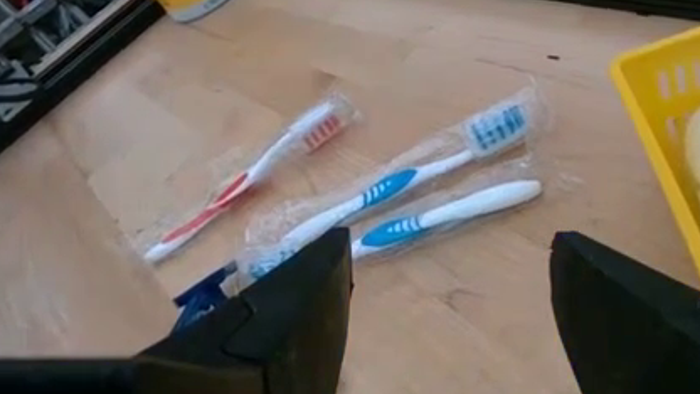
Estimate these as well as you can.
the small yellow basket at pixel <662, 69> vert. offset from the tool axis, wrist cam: Up: 1 cm.
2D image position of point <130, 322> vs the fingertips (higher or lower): Lower.
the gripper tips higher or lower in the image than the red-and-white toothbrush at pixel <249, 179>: Lower.
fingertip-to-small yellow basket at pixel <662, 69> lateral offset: Right: 10 cm.
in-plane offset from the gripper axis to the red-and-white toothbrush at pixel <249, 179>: Left: 11 cm / down: 9 cm.
